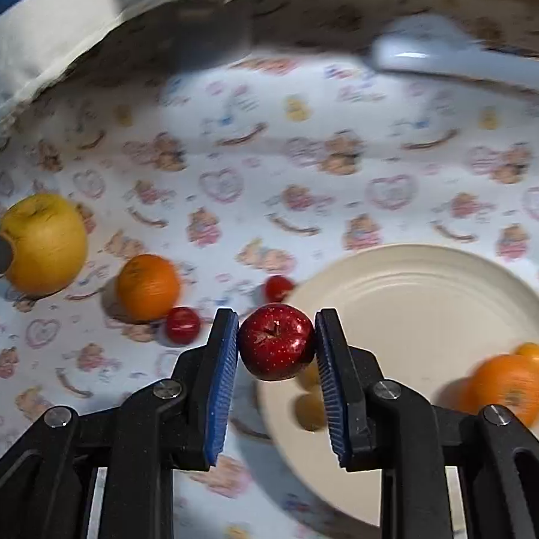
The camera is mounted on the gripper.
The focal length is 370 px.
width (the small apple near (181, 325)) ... 2.5 cm.
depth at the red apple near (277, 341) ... 11.0 cm.
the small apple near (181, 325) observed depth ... 23.2 cm.
